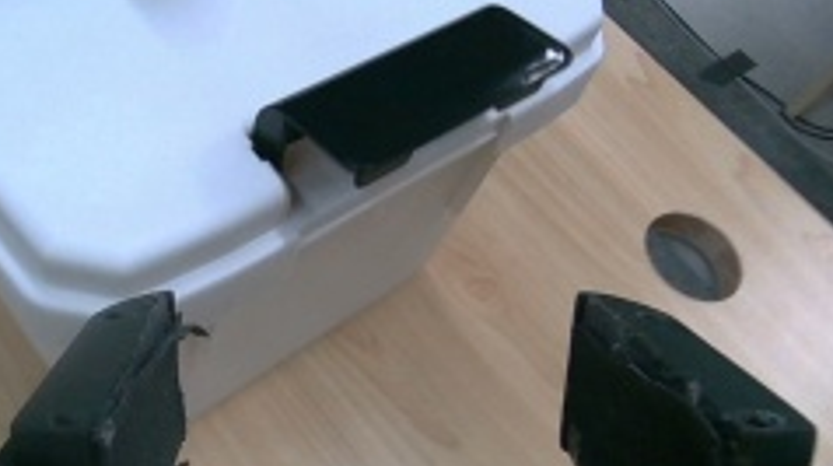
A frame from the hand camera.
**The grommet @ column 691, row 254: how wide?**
About 4.8 cm, judging by the image.

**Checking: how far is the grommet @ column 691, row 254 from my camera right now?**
Around 36.1 cm.

